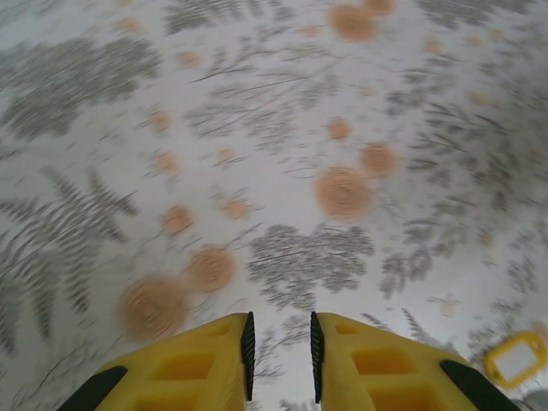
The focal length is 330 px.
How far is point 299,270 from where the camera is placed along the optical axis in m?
0.217

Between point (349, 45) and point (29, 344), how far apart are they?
0.318m

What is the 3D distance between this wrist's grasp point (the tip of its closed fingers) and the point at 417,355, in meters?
0.038

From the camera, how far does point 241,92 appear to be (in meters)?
0.261

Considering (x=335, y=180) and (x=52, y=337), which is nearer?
(x=52, y=337)

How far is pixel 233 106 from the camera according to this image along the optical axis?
0.256 metres

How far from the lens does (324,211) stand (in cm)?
23.4

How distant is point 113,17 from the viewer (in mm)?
272

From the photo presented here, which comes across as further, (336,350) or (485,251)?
(485,251)

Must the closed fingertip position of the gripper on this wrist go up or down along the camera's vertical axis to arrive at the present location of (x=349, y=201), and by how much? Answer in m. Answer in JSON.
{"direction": "up", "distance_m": 0.037}

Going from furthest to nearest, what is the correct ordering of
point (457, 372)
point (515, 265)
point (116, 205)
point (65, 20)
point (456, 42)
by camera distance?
point (456, 42)
point (65, 20)
point (515, 265)
point (116, 205)
point (457, 372)

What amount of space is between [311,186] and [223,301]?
9.9cm

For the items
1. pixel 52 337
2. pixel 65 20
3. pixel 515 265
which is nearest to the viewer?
pixel 52 337

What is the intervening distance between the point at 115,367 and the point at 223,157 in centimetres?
18.7

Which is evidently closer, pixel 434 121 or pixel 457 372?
pixel 457 372

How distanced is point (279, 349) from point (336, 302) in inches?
1.80

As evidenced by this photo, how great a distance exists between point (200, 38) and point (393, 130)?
176 mm

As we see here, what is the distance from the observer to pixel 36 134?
22.8 cm

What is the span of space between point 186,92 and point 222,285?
0.487 feet

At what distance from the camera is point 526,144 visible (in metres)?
0.279

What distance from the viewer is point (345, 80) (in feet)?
0.915

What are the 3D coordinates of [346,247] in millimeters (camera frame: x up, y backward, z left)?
(-28, -227, -47)

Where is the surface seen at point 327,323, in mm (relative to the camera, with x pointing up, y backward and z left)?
(-29, -83, -13)

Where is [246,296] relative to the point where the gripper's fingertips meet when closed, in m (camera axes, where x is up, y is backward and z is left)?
(-0.022, -0.113, 0.021)

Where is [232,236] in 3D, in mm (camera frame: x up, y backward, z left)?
(-20, -219, 29)

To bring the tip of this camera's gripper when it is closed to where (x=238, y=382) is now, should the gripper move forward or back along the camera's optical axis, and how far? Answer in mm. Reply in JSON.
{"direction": "back", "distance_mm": 17}
